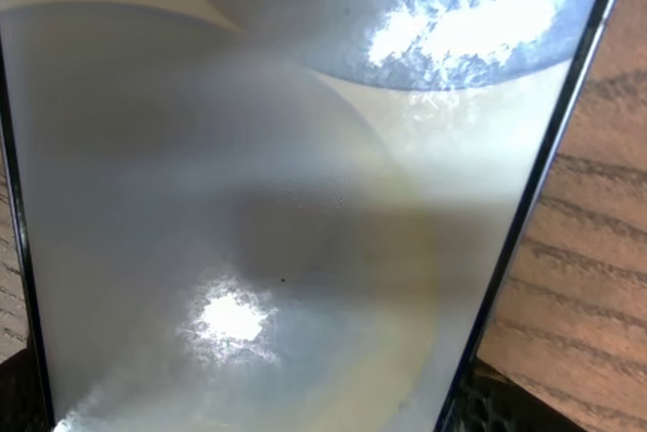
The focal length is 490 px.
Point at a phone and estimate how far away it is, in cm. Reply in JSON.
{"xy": [286, 99], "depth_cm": 6.7}
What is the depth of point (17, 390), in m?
0.078
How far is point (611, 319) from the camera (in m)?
0.090
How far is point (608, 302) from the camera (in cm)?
8.8
